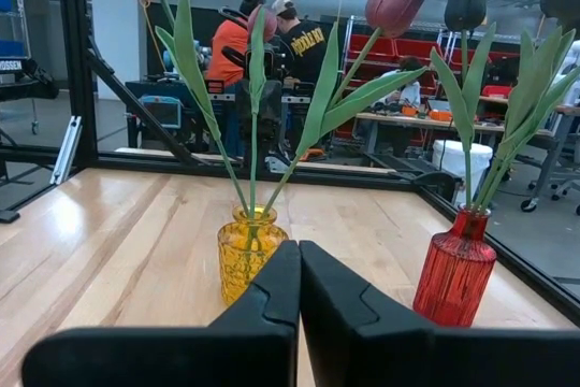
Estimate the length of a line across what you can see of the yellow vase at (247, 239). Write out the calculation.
True size ≈ 8.2 cm
Edge pixels: (220, 272), (272, 209)
Size in pixels = sqrt((272 - 220)^2 + (272 - 209)^2) = 82 px
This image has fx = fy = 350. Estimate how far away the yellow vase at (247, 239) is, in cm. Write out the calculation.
Distance from the camera = focal length * true size / size in pixels = 350 * 8.2 / 82 = 35.0 cm
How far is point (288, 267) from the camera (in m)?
0.084
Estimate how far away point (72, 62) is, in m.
0.664
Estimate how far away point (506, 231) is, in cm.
274.4
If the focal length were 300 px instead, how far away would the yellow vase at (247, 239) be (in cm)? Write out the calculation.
Distance from the camera = focal length * true size / size in pixels = 300 * 8.2 / 82 = 30.0 cm
